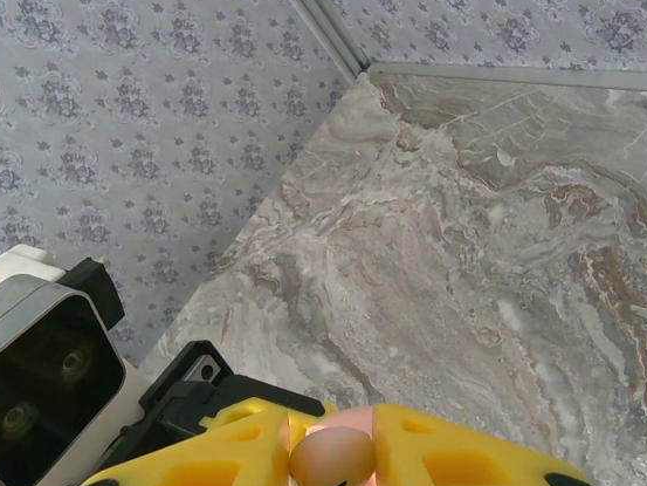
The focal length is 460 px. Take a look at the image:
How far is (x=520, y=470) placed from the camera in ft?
0.205

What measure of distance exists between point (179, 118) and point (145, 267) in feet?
0.758

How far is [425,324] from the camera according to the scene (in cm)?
43.9

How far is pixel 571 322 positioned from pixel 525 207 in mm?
126

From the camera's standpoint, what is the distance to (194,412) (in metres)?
0.149

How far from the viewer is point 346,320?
498mm

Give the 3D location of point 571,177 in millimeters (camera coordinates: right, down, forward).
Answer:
(234, -62, 429)

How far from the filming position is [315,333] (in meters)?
0.516

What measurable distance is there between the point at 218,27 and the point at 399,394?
0.554m

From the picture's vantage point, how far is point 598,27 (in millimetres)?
451

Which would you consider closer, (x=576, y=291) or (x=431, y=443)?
(x=431, y=443)

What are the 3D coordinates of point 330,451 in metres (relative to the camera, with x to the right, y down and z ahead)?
(0.001, 0.041, 0.089)

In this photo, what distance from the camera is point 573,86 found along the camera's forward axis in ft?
1.603

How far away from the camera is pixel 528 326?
1.247 ft

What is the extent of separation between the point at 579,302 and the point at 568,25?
297mm

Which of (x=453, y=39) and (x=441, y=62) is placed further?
(x=441, y=62)

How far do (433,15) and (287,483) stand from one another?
0.622 metres

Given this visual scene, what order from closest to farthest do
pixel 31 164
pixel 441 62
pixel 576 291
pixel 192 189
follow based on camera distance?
pixel 576 291 < pixel 31 164 < pixel 441 62 < pixel 192 189

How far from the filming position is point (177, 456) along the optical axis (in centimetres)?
7.0

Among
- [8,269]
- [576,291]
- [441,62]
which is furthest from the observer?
[441,62]

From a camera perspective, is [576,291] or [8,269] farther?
[576,291]

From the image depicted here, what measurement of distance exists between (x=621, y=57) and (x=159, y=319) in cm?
71.1

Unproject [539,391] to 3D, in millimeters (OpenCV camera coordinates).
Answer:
(168, 115, 348)
